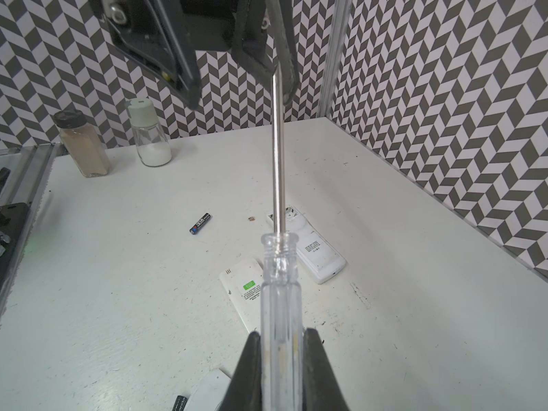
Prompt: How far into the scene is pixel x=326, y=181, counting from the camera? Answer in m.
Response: 0.508 meters or so.

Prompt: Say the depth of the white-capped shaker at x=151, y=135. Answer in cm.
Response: 47.8 centimeters or so.

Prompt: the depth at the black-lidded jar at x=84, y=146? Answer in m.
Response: Approximately 0.435 meters.

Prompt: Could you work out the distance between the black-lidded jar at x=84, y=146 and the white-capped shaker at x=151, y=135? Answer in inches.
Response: Close to 4.6 inches.

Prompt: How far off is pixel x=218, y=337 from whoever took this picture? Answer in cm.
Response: Its depth is about 26.0 centimeters.

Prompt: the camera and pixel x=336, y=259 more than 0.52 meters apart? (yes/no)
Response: no

